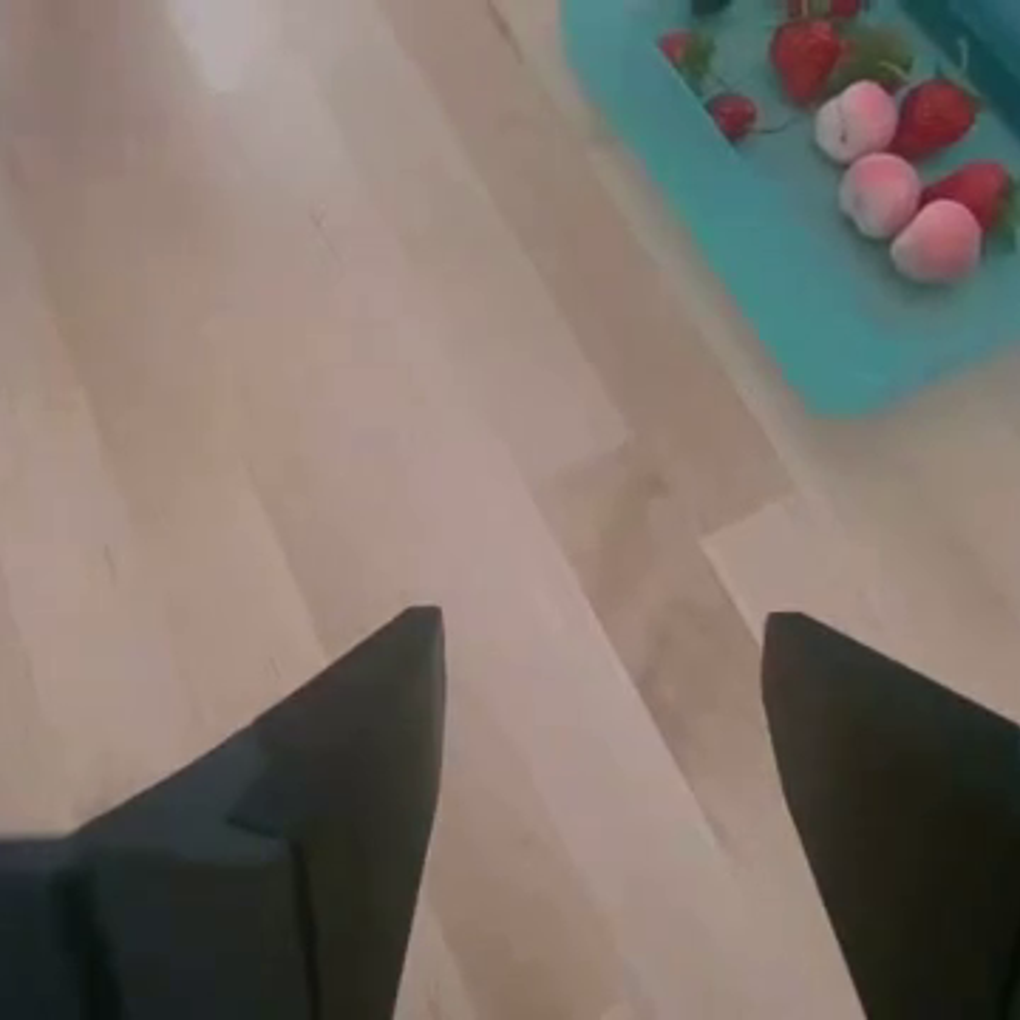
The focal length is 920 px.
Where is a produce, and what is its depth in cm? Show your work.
Location: (939, 242)
Endpoints: (911, 218), (965, 272)
Size in pixels = √((965 - 911)² + (272 - 218)²) = 76 px
Real size ≈ 3.2 cm
Depth = focal length · real size / size in pixels = 920 · 3.2 / 76 = 38.7 cm
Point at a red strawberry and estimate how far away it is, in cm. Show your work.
Location: (939, 109)
Endpoints: (902, 106), (963, 137)
Size in pixels = √((963 - 902)² + (137 - 106)²) = 68 px
Real size ≈ 3.0 cm
Depth = focal length · real size / size in pixels = 920 · 3.0 / 68 = 40.6 cm
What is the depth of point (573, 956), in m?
0.294
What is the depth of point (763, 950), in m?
0.296
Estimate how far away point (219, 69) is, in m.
0.426
